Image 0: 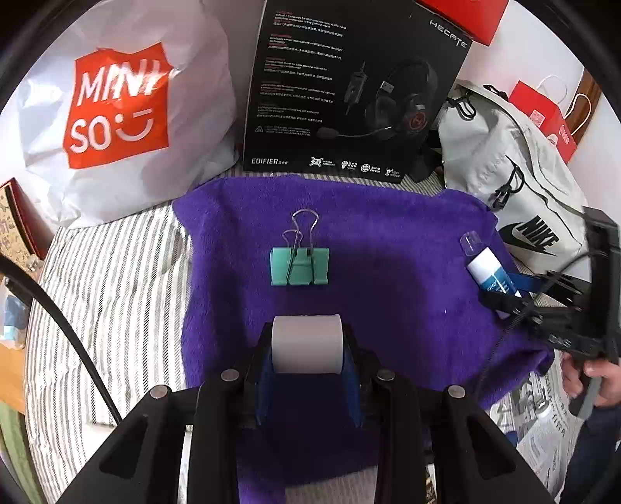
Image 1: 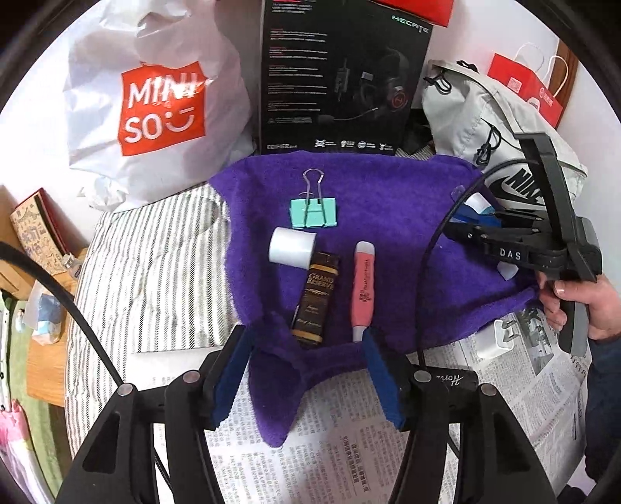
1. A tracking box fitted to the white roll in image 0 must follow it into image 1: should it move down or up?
Up.
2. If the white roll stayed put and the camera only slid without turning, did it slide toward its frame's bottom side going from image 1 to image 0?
No.
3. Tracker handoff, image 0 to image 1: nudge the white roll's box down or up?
Up.
